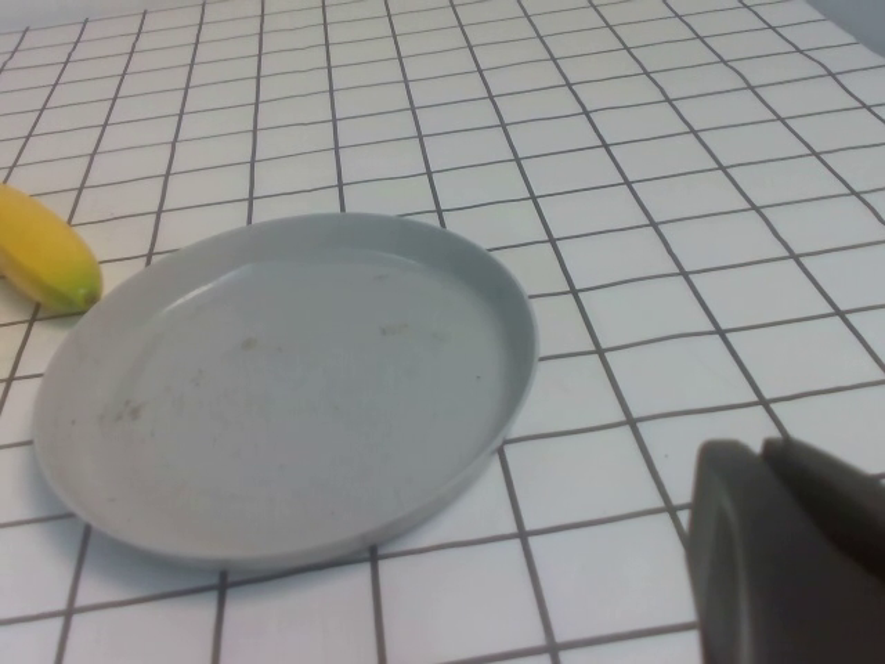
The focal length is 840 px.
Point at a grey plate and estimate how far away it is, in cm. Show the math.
Pixel: (299, 383)
Opposite edges: (39, 457), (535, 328)
Apparent size = sqrt((535 - 39)^2 + (457 - 328)^2) = 513 px
Real size ≈ 18.9 cm
Distance = focal length * real size / apparent size = 840 * 18.9 / 513 = 30.9 cm
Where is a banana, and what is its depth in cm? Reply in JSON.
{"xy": [47, 262], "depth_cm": 37.6}
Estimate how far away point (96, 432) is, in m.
0.329
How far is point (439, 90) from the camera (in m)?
0.541
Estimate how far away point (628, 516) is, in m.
0.281
